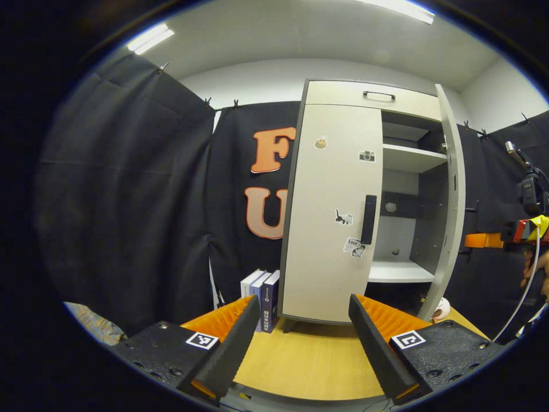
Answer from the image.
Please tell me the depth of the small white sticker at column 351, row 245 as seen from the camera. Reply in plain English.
The depth is 472 millimetres.

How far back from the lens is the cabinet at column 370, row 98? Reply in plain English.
It's 461 millimetres away.

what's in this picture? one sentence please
a fisheye view from a gripper shows a pale cabinet with one door open and empty shelves inside, standing on a wooden surface with a few books beside it and black curtains behind.

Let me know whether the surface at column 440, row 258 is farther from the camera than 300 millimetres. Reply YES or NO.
YES.

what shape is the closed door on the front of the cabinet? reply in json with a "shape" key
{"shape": "rectangle"}

